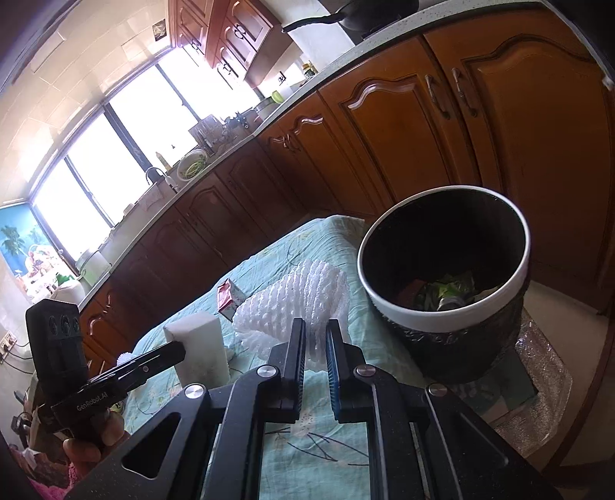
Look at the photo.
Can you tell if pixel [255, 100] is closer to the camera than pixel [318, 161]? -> nope
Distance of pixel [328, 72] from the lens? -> 52.1 centimeters
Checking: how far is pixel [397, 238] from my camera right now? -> 31.1 centimeters
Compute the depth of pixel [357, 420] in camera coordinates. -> 6.6 centimeters
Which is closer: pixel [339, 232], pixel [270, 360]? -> pixel [270, 360]
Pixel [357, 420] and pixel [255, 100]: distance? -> 254.9 centimeters
